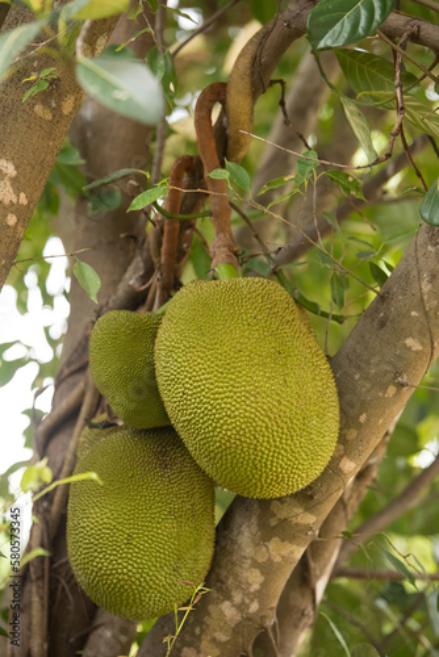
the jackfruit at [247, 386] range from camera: 143.9 cm
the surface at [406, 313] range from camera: 151.7 cm
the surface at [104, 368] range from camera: 163.7 cm
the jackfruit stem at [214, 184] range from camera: 170.5 cm
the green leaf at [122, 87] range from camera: 101.7 cm
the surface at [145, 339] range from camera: 164.4 cm
